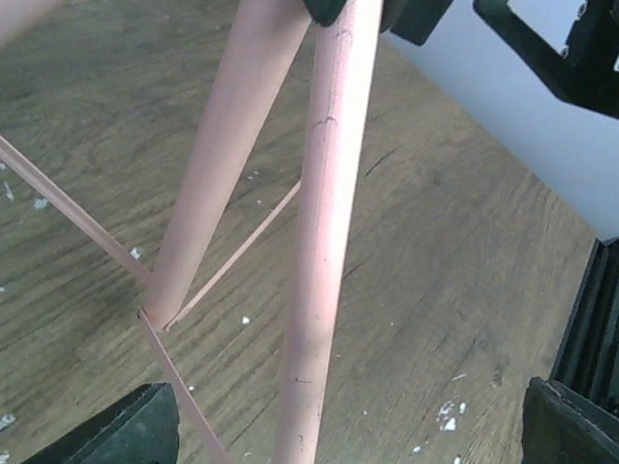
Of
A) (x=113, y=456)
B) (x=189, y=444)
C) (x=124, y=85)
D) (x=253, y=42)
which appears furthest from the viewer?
(x=124, y=85)

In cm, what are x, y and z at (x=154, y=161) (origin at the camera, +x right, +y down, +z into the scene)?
(-11.8, -5.4, 37.7)

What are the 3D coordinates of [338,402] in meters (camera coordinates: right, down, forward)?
(0.020, 0.115, 0.324)

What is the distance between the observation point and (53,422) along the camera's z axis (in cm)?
25.9

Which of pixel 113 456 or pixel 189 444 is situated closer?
pixel 113 456

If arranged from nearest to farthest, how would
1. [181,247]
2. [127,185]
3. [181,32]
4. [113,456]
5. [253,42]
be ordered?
[113,456], [253,42], [181,247], [127,185], [181,32]

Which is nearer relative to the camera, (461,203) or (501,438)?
(501,438)

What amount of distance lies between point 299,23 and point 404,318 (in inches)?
11.45

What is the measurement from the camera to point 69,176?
343mm

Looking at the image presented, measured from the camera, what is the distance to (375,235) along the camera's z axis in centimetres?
42.6

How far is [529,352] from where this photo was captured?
0.421m

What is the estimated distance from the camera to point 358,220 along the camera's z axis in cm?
42.8

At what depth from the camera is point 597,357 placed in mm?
448

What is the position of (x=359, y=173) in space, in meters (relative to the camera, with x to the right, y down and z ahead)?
(0.048, -0.056, 0.463)

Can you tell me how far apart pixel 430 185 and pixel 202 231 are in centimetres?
34.6

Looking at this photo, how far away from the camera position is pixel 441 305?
41.1 centimetres

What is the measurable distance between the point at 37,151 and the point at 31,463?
1.075 feet

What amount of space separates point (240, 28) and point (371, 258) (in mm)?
288

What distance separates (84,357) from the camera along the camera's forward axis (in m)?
0.282

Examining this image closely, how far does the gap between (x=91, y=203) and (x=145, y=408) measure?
0.937 feet

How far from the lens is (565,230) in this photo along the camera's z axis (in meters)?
0.558

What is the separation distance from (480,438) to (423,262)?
15.4 centimetres

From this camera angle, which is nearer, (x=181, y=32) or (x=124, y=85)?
(x=124, y=85)
